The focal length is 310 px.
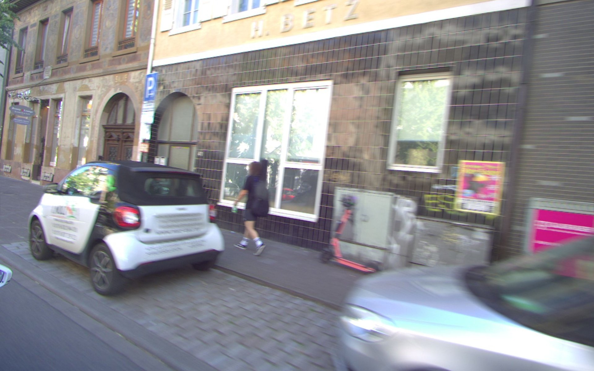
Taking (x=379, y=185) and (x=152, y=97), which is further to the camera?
(x=152, y=97)

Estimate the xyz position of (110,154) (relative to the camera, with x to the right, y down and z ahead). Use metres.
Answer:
(-7.24, -1.45, 11.78)

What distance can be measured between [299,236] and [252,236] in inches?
42.7

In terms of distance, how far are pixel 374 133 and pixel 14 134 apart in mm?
19827

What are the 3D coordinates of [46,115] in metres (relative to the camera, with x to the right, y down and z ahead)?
(-11.99, -3.58, 14.54)

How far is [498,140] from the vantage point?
5029 mm

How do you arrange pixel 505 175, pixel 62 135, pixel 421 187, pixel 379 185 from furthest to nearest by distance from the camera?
pixel 62 135 → pixel 379 185 → pixel 421 187 → pixel 505 175

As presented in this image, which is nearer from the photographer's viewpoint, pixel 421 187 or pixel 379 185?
pixel 421 187

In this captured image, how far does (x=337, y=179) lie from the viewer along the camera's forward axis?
6.40 metres

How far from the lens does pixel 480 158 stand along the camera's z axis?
512 centimetres

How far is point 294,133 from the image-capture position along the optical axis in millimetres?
7195

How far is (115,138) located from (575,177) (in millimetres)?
12737

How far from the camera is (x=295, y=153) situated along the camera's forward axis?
23.4 ft

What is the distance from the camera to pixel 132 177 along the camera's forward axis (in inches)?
146

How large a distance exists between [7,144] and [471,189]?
21.6 meters

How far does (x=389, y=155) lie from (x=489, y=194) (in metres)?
1.84

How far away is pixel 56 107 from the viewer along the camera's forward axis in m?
13.9

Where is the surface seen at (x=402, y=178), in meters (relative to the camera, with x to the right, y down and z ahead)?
(1.97, -0.28, 5.74)

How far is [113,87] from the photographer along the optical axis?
11112mm

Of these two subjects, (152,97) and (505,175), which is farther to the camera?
(152,97)

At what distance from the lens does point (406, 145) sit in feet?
19.6

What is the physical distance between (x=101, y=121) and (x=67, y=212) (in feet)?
30.5

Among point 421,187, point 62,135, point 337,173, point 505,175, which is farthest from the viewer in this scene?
point 62,135
